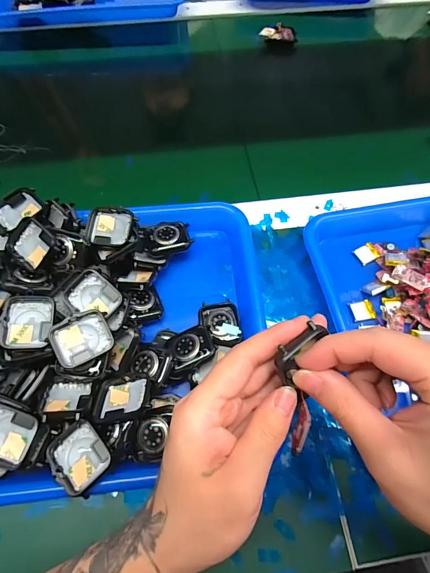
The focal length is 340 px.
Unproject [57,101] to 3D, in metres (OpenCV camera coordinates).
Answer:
(-0.382, -0.449, 0.823)

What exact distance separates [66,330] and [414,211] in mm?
378

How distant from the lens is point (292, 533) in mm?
259

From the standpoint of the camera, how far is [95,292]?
0.292m

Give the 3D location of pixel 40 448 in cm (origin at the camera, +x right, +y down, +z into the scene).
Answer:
(-12.6, 11.7, 24.5)

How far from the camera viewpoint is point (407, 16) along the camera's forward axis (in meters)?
0.945

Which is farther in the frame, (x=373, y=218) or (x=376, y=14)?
(x=376, y=14)

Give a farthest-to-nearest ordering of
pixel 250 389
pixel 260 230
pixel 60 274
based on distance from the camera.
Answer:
pixel 260 230, pixel 60 274, pixel 250 389

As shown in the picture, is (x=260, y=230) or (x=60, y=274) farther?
(x=260, y=230)

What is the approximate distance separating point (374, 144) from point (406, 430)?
417mm

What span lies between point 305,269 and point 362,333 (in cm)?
18.7

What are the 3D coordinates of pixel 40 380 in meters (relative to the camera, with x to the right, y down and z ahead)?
(-0.140, 0.075, 0.272)

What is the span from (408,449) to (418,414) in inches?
0.71

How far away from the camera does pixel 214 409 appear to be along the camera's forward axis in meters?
0.176

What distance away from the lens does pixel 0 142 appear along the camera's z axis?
0.435 meters

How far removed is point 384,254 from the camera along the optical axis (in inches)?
13.70

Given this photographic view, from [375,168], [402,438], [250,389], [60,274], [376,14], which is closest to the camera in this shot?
[402,438]

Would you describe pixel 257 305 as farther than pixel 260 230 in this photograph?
No

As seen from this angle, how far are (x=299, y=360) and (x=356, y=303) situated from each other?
0.173 m

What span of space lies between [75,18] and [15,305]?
496 mm

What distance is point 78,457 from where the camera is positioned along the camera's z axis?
251 millimetres

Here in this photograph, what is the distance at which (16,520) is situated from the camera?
0.262m

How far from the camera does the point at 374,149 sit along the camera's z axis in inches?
18.18
